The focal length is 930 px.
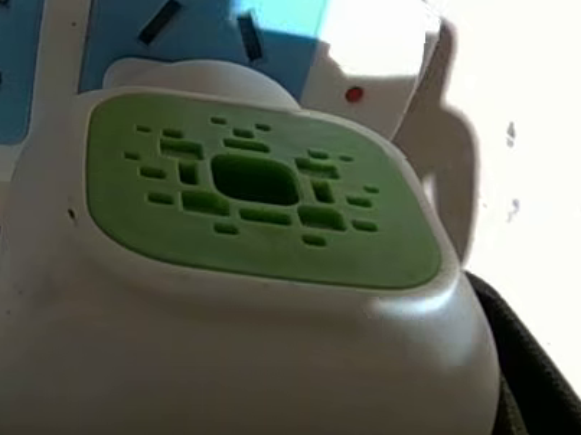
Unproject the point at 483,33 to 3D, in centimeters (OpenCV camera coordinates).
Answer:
(3.5, -3.4, 18.6)

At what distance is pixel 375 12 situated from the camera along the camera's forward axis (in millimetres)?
165

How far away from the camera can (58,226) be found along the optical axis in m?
0.087

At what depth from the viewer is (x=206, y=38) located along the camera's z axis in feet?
0.517

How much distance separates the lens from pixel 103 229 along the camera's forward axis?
8.8 cm

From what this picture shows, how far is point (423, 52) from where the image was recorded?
0.175 meters

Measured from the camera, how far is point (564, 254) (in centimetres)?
21.0

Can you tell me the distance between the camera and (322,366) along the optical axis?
85mm

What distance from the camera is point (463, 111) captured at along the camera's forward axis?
0.629 ft

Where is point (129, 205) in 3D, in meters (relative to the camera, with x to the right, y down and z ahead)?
(-0.017, -0.001, 0.093)

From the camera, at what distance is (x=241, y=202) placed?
99mm

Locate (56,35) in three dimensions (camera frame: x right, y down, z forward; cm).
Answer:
(-3.9, -3.0, 15.4)
